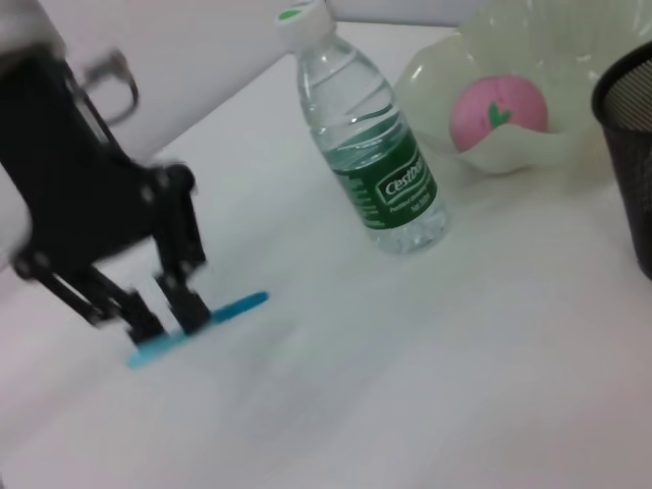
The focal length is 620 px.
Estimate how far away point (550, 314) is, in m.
0.34
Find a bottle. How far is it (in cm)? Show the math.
Location: (372, 153)
Edges: (316, 144), (397, 106)
Size in the image = sqrt((397 - 316)^2 + (144 - 106)^2) = 89 px
Actual size: about 5.3 cm
Depth = focal length * actual size / size in the image = 620 * 5.3 / 89 = 36.9 cm
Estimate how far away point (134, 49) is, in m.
0.79
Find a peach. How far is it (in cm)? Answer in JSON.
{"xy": [499, 107], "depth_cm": 42.9}
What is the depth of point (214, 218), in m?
0.61
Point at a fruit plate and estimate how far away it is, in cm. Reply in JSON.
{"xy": [571, 42], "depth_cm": 51.6}
